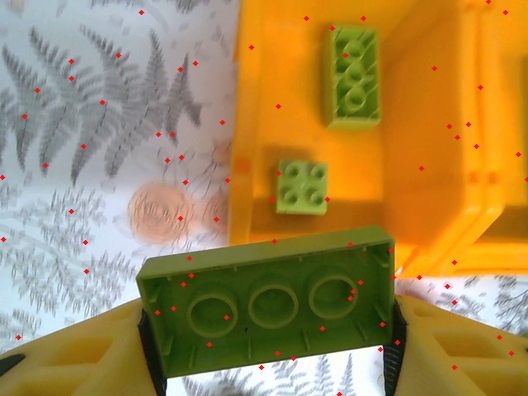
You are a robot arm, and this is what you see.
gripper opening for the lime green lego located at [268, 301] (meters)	0.032
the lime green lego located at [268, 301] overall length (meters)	0.063
